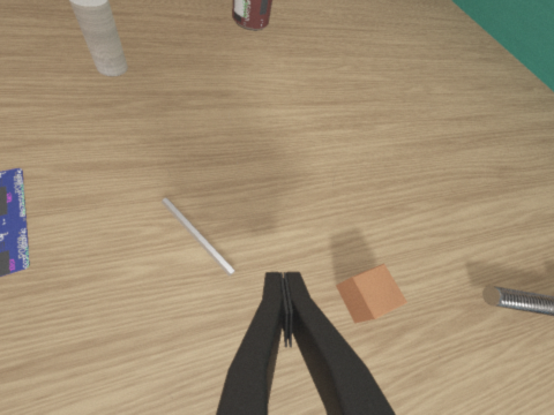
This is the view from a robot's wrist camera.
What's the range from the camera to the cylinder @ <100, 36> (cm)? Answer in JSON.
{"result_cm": 22.6}
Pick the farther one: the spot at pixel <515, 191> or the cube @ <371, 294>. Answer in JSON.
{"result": "spot at pixel <515, 191>"}
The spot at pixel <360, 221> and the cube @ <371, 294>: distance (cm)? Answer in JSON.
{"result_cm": 7.9}
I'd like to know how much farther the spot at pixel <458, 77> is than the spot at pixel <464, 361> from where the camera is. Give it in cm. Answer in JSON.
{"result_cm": 22.0}
